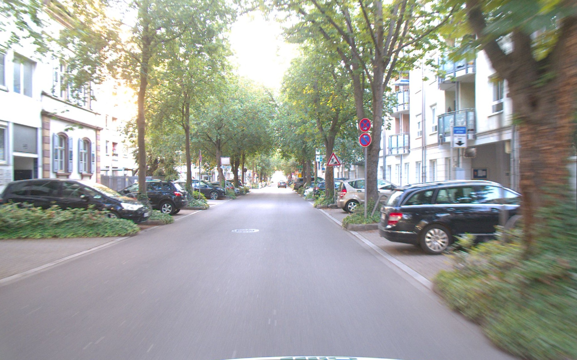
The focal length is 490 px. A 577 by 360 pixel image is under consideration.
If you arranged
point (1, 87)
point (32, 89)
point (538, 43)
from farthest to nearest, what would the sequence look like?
1. point (32, 89)
2. point (1, 87)
3. point (538, 43)

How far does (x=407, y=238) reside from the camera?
1024cm

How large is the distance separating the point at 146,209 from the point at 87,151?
14.1 meters

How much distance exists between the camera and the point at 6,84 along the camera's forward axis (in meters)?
19.7

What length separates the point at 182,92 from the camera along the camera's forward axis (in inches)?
986

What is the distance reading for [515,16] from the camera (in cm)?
440

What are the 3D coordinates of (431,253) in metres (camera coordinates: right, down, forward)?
(2.75, 1.46, 9.68)

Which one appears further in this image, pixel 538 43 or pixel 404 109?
pixel 404 109

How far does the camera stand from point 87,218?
46.0 ft

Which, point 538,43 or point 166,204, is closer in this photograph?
point 538,43

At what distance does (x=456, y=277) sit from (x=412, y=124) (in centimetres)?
2762

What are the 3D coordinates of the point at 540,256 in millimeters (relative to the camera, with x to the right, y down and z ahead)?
(2320, 707, 4554)

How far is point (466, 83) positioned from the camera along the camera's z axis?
2340cm

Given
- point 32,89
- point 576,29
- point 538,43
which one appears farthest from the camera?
point 32,89

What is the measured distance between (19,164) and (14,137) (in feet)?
8.16

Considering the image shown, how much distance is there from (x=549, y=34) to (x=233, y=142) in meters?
48.4

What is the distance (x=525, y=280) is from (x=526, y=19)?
241 centimetres

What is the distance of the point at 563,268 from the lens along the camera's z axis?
4857 millimetres

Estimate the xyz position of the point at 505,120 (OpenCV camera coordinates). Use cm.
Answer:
(838, -214, 1912)

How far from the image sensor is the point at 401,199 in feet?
33.8

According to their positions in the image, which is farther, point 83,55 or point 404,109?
point 404,109

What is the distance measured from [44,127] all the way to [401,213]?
61.7ft

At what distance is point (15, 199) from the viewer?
14.1 m
